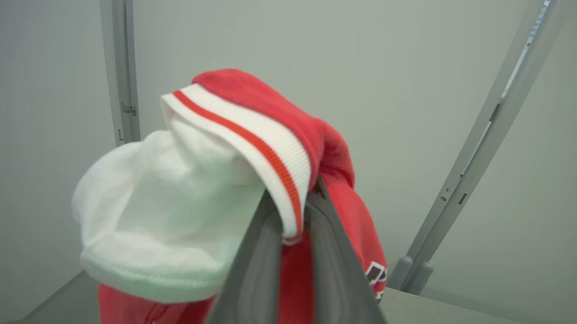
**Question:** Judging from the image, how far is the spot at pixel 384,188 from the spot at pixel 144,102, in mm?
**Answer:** 798 mm

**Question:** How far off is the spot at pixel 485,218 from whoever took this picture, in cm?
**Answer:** 57.4 cm

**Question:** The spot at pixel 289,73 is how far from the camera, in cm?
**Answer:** 57.7 cm

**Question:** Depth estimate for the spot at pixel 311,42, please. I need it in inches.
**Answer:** 21.1 in

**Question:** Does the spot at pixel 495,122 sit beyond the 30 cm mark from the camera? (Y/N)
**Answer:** Y

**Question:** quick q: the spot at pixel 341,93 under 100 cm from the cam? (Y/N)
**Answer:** Y

